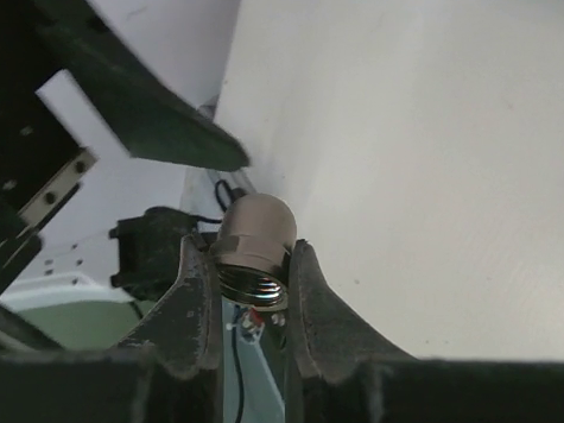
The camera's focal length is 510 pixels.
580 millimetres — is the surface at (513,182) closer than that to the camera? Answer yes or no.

Yes.

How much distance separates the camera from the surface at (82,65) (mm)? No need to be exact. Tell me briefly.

199 millimetres.

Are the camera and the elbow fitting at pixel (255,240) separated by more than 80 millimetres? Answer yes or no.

Yes.

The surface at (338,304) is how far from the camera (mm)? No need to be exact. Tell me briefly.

Close to 98 millimetres.

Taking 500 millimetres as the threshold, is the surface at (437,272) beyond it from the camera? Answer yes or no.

No.

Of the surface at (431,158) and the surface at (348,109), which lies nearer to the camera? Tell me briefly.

The closer one is the surface at (431,158).

